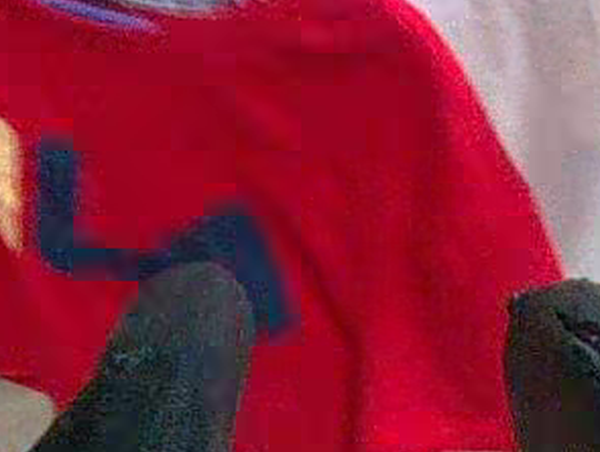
The estimated depth of the spot at (1, 176) from the camera is 37cm.
From the spot at (1, 176) to the spot at (208, 398) it is 33cm.
The photo places the spot at (222, 408) at a depth of 8cm.
The distance of the spot at (222, 408) from the spot at (121, 35) is about 25cm.
Of the spot at (208, 398) and the spot at (481, 229), the one nearer the lens is the spot at (208, 398).
The spot at (511, 27) has a depth from the camera of 40cm.
The distance from the camera to the spot at (84, 94) comes out to 33cm.
The estimated depth of the spot at (121, 35) from the camera is 30cm.
